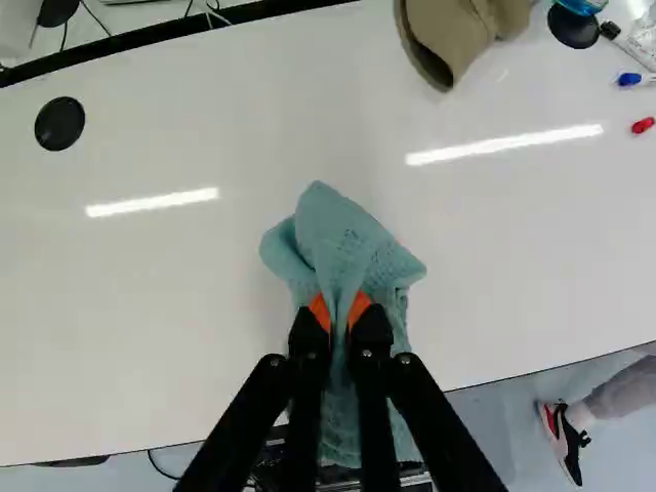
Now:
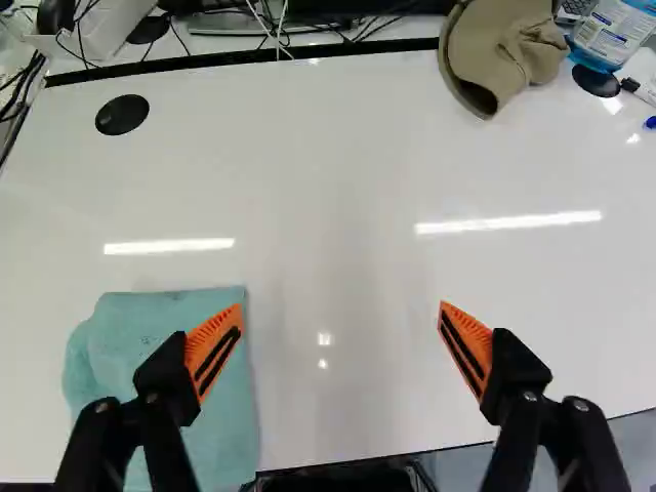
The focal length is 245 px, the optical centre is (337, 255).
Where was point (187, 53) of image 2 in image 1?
[106, 34]
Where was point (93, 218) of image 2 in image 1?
[68, 246]
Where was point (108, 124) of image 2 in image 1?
[49, 140]
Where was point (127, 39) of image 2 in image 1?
[39, 22]
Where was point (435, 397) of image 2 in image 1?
hidden
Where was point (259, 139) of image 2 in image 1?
[206, 141]
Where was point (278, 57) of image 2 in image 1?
[211, 25]
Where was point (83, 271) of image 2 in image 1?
[76, 297]
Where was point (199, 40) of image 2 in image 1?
[117, 13]
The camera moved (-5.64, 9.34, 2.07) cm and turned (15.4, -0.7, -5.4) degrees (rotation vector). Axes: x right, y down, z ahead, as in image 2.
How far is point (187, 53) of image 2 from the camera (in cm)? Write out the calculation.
In image 1: (106, 34)
Lens distortion: too large to triangulate
Depth by eye ≈ 43.4 cm
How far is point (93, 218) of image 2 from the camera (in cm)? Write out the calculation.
In image 1: (68, 246)
Lens distortion: small
Without the rotation = (68, 246) rotated by (-15.4, 0.7, 5.4) degrees = (70, 287)
Parallax in y = 287 − 218 = 69 px
Pixels from centre = 287 − 255 = 32 px
Depth = (focal length × move down − pixels from centre × move ahead) ÷ parallax = (245 × 9.34 − 32 × 2.07) ÷ 69 = (2288.3 − 66.24) ÷ 69 = 2222.06 ÷ 69 = 32.2 cm
